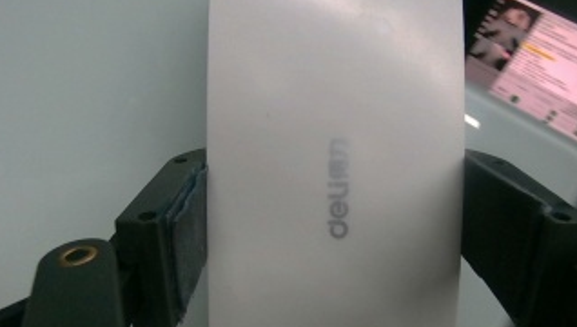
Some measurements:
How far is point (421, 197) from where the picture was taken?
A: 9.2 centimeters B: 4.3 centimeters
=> A
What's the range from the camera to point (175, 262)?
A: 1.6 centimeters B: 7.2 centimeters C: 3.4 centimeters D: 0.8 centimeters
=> B
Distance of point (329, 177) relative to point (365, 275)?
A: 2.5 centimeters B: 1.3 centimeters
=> A
